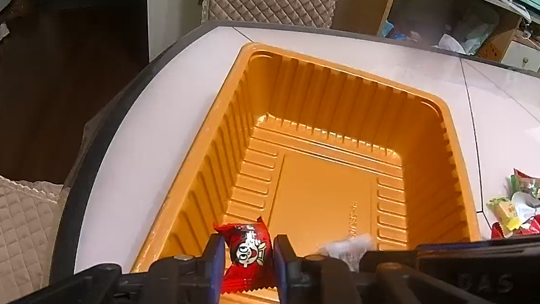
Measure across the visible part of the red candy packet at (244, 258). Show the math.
Real span: about 2.9 cm
Edge pixels: (241, 223), (248, 291)
Apparent span = sqrt((248 - 241)^2 + (291 - 223)^2) = 68 px
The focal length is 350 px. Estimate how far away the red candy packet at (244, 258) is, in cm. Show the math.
Distance from the camera = focal length * real span / apparent span = 350 * 2.9 / 68 = 14.9 cm
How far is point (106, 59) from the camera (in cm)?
166.5
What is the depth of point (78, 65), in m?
1.61
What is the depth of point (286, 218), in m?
0.28
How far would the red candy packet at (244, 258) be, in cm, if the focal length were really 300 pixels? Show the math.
Distance from the camera = focal length * real span / apparent span = 300 * 2.9 / 68 = 12.8 cm
